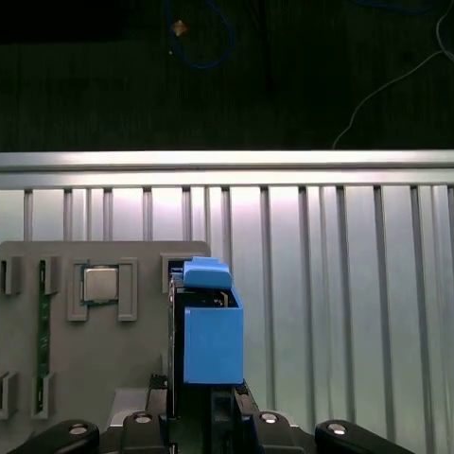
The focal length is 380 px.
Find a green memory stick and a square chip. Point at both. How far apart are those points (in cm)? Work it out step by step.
Green memory stick: at (43, 313), depth: about 34.1 cm
Square chip: at (100, 282), depth: about 35.3 cm
Offset in the image plane: about 5.7 cm
Depth offset = 35.3 - 34.1 = 1.2 cm
Straight-line distance = sqrt(offset in the image plane^2 + depth offset^2) = sqrt(5.7^2 + 1.2^2) = 5.8 cm
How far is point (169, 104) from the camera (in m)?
1.23
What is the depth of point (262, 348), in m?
0.37
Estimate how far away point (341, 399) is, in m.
0.37
